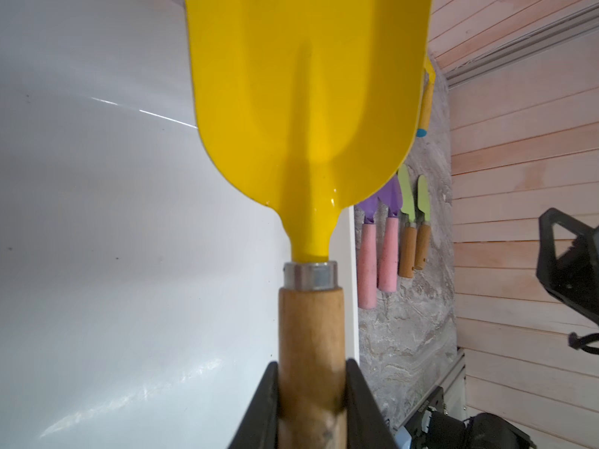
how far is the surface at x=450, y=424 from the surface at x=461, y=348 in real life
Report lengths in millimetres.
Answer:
about 311 mm
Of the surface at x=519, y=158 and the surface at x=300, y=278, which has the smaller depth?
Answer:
the surface at x=300, y=278
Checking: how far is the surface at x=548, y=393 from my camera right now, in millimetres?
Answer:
about 537 mm
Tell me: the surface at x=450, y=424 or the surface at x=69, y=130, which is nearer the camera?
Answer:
the surface at x=69, y=130
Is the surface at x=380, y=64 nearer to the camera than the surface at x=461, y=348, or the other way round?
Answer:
the surface at x=380, y=64
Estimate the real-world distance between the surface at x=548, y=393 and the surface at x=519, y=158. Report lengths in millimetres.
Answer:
about 524 mm
